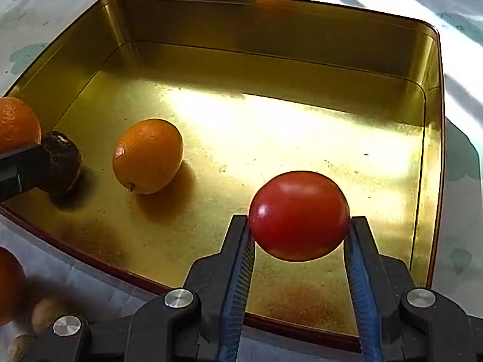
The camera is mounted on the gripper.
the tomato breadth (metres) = 0.030
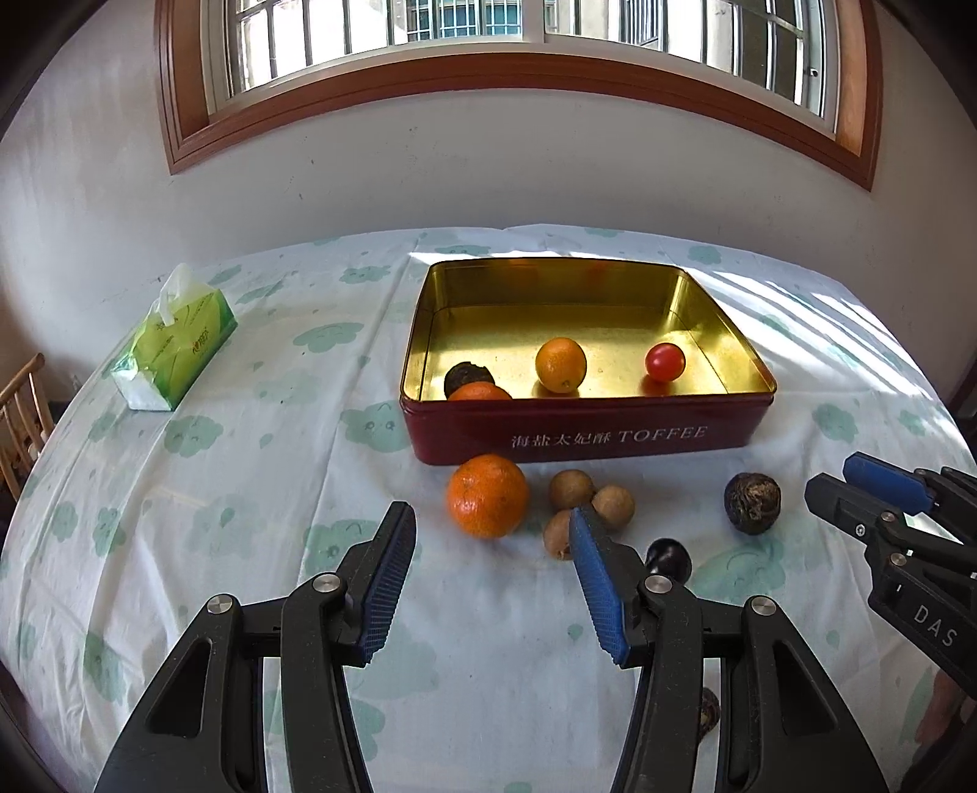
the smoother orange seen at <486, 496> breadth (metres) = 0.040
